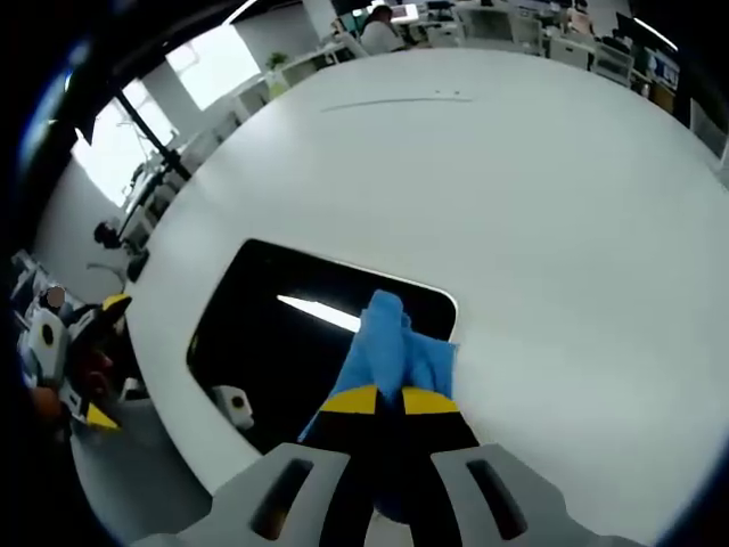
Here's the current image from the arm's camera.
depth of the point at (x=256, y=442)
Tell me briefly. It's about 0.132 m away.
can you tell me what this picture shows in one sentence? a gripper with yellow-banded fingers holds a blue cloth against a shiny black panel on a white table, with an office and people in the background.
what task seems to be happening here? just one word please wiping
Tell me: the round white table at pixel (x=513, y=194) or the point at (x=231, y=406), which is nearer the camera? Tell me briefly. The point at (x=231, y=406) is closest.
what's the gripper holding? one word cloth
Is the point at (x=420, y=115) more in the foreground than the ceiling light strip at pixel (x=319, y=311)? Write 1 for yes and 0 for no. 0
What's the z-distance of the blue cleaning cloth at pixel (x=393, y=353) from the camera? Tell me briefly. It's roughly 0.110 m from the lens.
